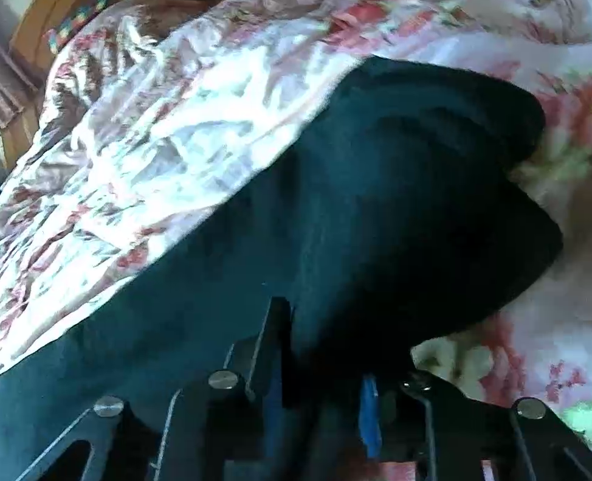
Determine the distance from the surface at (256, 387) to the surface at (563, 211). [mm] No need to be exact. -> 116
Is the surface at (563, 211) at a shallower depth than the surface at (220, 336)? -> yep
Under 200 millimetres from the camera, the surface at (256, 387)? -> yep
What's the depth to the surface at (507, 324)? [mm] No need to be exact. -> 113
How much greater is the camera distance to the surface at (83, 91) than to the surface at (349, 284)? [mm] No need to be exact. -> 1002
Please report the distance between the lens and the surface at (471, 297). [mm] No need to be exact. -> 108
Let me check the distance from the surface at (220, 336) to the surface at (349, 284). [mm] No need to be exact. -> 93
